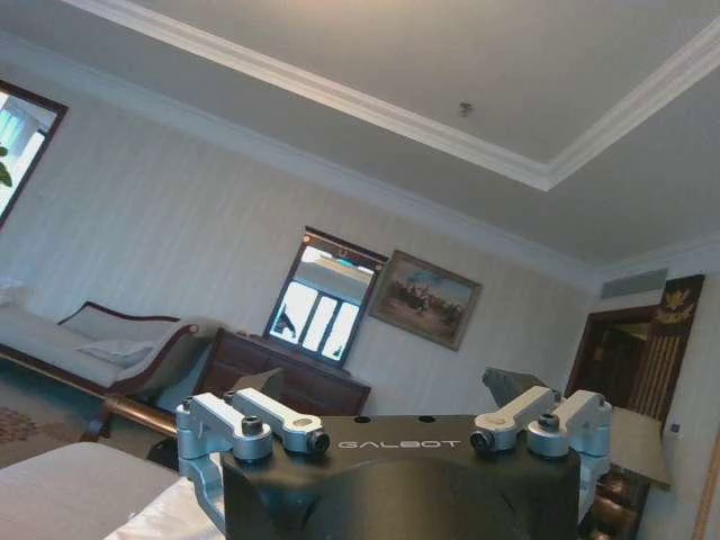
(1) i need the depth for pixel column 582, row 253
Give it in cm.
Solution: 362.6 centimeters
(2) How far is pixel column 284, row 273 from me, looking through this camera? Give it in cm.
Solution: 367.0 centimeters
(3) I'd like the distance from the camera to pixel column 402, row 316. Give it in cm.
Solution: 367.0 centimeters
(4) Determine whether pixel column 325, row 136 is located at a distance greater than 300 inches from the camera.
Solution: nope
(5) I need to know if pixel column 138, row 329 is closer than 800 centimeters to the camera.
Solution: yep
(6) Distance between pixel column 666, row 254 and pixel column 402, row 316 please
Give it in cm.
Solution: 193.6 centimeters
